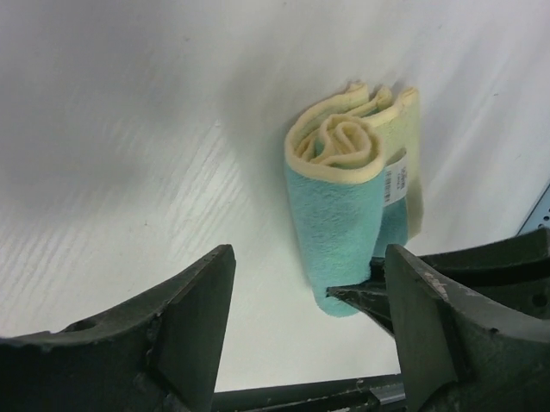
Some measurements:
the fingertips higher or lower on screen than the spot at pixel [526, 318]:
Higher.
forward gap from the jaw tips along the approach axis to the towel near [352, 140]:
6.6 cm.
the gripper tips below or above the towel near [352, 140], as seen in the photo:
Below.
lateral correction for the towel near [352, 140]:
Right.
